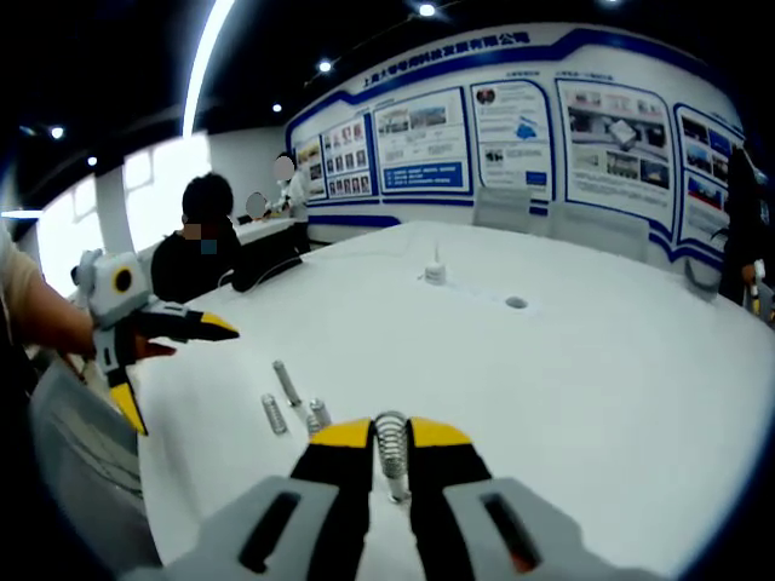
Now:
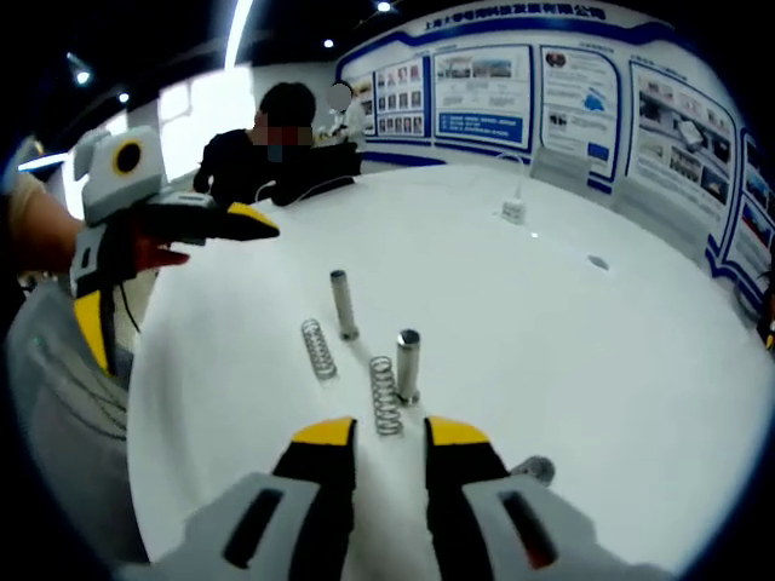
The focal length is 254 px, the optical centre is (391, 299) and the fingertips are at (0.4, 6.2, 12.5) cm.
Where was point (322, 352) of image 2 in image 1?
[277, 416]
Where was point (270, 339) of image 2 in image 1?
[242, 409]
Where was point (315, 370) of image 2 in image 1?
[273, 429]
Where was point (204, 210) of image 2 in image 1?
[183, 319]
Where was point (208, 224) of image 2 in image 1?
[188, 329]
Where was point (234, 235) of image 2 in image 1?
[208, 337]
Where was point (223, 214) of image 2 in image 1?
[198, 323]
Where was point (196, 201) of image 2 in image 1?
[177, 311]
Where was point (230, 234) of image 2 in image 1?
[205, 336]
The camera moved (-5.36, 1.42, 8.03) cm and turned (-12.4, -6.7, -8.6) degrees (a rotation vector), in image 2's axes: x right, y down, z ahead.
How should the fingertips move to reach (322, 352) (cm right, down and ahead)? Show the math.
Match in image 1: (277, 416)
Lens distortion: too large to triangulate
Estimated depth ~ 18.4 cm
Right of the camera ~ -5.2 cm
Down from the camera ~ 4.1 cm
Offset = (right, down, depth) - fingertips = (-5.2, 4.1, 18.4) - (0.4, 6.2, 12.5) = (-5.6, -2.1, 5.9) cm
Between the fingers? no
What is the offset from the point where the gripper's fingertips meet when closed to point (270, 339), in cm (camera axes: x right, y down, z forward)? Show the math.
Match in image 1: (242, 409)
Lens distortion: too large to triangulate
Estimated depth ~ 19.8 cm
Right of the camera ~ -10.3 cm
Down from the camera ~ 3.5 cm
Offset = (right, down, depth) - fingertips = (-10.3, 3.5, 19.8) - (0.4, 6.2, 12.5) = (-10.7, -2.7, 7.3) cm
Between the fingers? no
